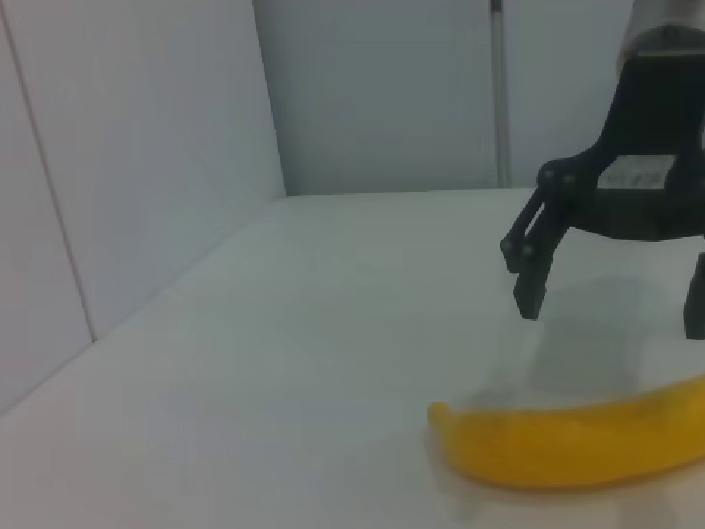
- front-most of the spot at pixel x=248, y=179, the spot at pixel x=12, y=95: the spot at pixel x=12, y=95
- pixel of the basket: not in this picture
- camera depth of the spot at pixel x=34, y=506: 48.0 cm
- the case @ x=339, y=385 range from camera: no case in view
- desk pixel: x=254, y=488
- banana in view: 1
